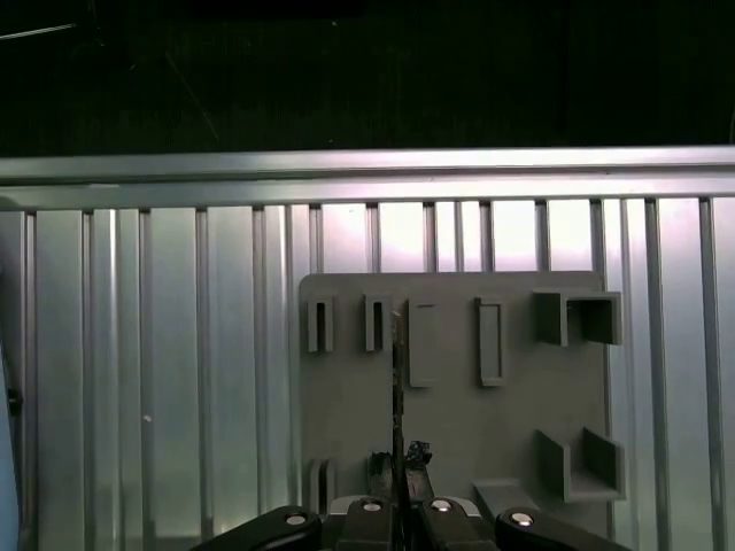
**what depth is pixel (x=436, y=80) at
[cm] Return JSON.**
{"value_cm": 114.3}

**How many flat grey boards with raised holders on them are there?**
Just one

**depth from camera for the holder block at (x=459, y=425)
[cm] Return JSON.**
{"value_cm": 30.8}

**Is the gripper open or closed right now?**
It looks closed

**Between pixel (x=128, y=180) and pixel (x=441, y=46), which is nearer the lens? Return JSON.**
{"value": "pixel (x=128, y=180)"}

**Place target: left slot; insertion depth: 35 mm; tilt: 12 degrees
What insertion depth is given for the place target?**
35 mm

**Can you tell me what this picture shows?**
A black gripper reaches over a grey board with raised slots and brackets, which lies on a ridged silvery metal surface with a dark area beyond it.

